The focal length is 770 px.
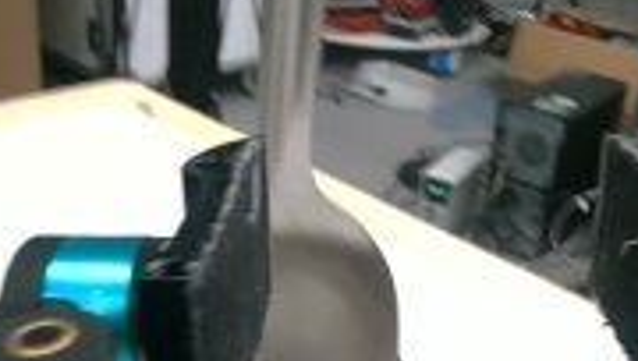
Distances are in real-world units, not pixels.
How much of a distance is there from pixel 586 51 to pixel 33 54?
1.61 m

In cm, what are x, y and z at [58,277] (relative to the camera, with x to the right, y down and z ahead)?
(-2.6, 1.0, 7.8)

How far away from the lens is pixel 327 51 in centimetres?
306.8

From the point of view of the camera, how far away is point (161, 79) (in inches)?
66.47

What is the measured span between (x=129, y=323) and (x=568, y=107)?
168.6 centimetres

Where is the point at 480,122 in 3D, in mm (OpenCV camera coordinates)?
(545, -197, 2572)

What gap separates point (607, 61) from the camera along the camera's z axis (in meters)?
2.29

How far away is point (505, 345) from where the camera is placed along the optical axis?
1.365ft

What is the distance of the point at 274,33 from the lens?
0.781 feet

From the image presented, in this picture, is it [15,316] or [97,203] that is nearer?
[15,316]

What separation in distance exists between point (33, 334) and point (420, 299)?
39.6cm

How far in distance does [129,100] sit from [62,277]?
0.66 m

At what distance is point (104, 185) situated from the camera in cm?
55.7

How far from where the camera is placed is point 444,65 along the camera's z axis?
300.5 cm

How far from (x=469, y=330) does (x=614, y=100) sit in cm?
151.5

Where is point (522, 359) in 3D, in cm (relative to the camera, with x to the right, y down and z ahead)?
(10.9, 9.5, 40.6)

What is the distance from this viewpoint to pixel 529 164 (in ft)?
5.49

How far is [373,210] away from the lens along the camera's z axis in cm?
55.1

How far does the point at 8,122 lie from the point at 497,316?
0.44m
